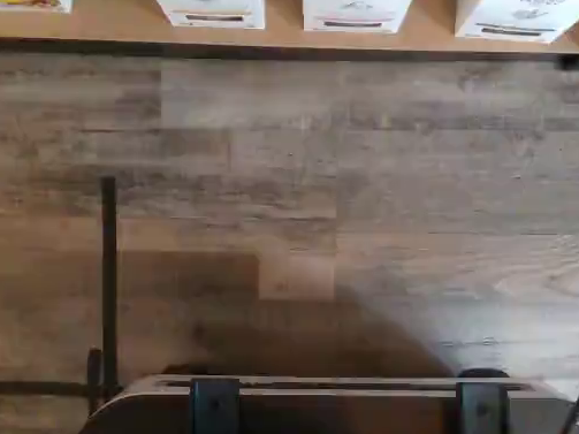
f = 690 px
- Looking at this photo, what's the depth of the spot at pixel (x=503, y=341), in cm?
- Approximately 95.2 cm.
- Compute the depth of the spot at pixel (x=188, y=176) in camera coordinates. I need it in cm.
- Approximately 97.2 cm.
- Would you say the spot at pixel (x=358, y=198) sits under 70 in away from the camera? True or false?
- True.
